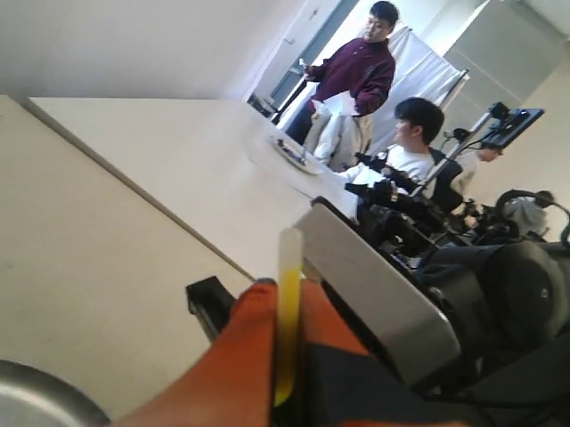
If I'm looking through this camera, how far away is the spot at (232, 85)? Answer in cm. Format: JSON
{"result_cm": 187.8}

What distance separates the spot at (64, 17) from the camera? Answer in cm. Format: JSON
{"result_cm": 80.9}

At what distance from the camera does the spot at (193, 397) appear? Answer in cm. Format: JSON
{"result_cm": 6.5}

